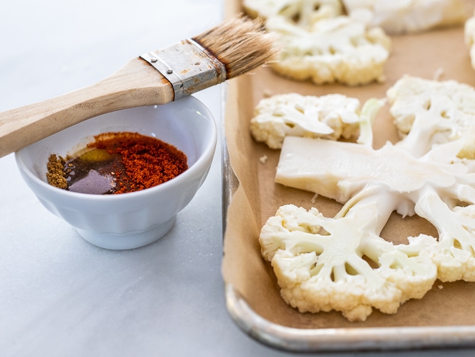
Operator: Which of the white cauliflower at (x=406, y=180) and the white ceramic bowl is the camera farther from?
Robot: white cauliflower
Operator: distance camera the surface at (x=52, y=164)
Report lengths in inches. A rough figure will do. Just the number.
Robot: 20
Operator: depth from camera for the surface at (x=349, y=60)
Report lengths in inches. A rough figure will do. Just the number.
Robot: 26
